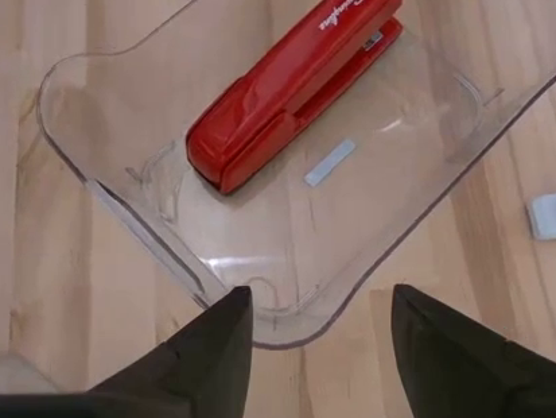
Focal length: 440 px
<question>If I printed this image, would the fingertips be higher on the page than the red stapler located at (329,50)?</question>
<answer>No.</answer>
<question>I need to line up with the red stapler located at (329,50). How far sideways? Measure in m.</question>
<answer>0.016 m right, more or less.</answer>
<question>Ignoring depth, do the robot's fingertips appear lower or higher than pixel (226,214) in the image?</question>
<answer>The robot's fingertips are lower in the image.</answer>
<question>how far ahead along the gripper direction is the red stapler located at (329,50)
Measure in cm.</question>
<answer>That'd be 18.2 cm.</answer>
